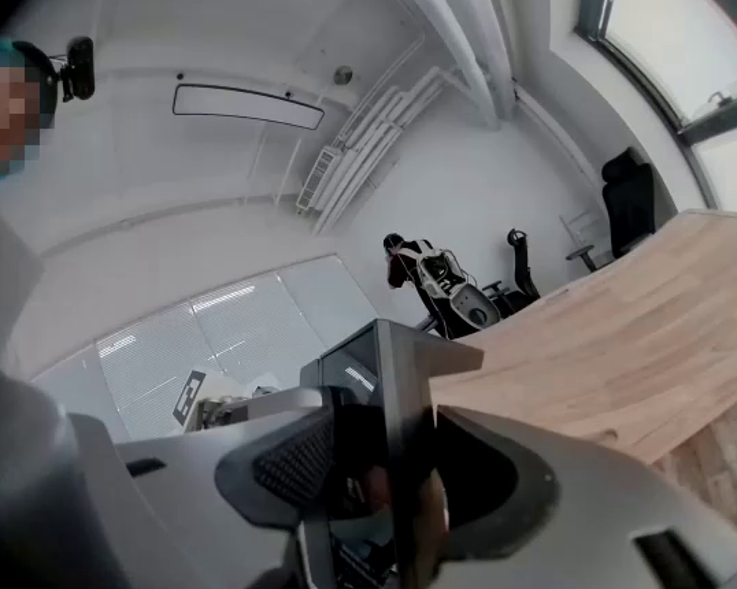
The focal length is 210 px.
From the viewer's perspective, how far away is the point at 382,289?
3.25 meters

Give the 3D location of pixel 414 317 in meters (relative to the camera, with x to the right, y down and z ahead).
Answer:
(0.685, 0.336, 3.027)

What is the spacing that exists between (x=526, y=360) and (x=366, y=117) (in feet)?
9.27

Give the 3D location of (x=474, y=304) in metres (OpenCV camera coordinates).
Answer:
(0.882, 0.080, 1.597)

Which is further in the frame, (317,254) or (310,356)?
(317,254)

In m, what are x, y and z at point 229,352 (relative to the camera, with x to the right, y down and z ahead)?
(-1.439, 0.582, 1.880)

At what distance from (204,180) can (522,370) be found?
10.858ft

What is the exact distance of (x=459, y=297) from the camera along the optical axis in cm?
159.9

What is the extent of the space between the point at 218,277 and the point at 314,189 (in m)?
1.61

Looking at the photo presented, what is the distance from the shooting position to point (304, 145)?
7.738 ft

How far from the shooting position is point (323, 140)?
7.954 ft

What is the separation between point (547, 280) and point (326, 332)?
107.07 inches

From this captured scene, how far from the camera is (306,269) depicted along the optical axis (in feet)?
9.59

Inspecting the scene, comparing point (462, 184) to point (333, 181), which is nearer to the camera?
point (462, 184)

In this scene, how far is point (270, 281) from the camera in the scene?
8.329ft

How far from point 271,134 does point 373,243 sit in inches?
77.97

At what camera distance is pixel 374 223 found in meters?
3.05

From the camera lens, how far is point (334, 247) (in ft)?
11.17

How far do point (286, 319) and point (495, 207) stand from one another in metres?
2.76

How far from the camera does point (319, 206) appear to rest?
113.17 inches

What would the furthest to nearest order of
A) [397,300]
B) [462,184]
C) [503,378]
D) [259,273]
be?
[397,300] → [259,273] → [462,184] → [503,378]

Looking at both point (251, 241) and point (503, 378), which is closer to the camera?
point (503, 378)

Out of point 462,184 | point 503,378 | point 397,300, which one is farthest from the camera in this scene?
point 397,300
